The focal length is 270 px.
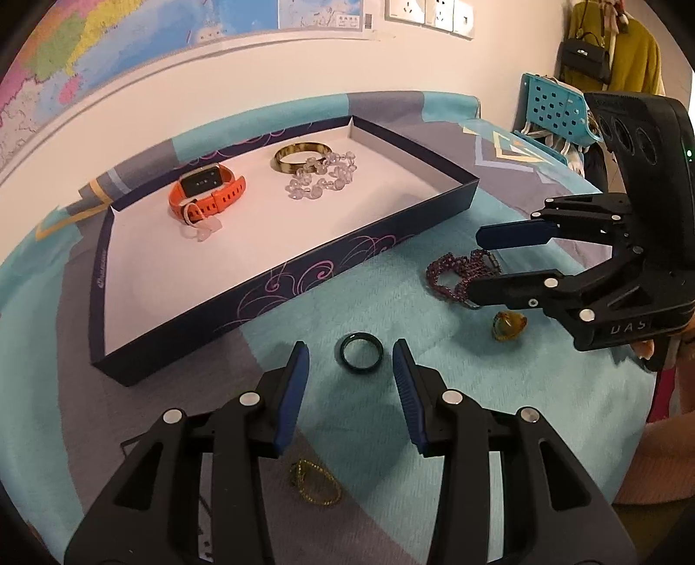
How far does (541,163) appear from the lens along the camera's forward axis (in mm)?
315

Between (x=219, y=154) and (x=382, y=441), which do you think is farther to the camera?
(x=219, y=154)

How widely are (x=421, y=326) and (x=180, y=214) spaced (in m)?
0.204

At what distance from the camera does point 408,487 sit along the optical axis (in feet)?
0.295

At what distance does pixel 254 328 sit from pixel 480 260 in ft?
0.505

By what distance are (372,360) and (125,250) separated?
22.4 cm

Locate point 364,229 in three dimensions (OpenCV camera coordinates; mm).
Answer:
(8, -28, 148)

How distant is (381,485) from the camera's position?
0.298 feet

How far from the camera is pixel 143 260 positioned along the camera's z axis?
167 millimetres

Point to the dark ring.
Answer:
(361,352)

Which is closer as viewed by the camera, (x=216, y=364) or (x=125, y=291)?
(x=216, y=364)

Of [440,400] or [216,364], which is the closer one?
[440,400]

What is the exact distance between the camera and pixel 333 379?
0.124 m

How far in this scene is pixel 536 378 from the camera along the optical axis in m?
0.120

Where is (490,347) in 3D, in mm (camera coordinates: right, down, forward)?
(80, 38, 135)

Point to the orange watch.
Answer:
[207, 191]

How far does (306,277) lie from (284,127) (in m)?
0.269

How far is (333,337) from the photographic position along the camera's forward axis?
0.139 m

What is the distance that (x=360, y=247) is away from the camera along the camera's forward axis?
6.19 inches
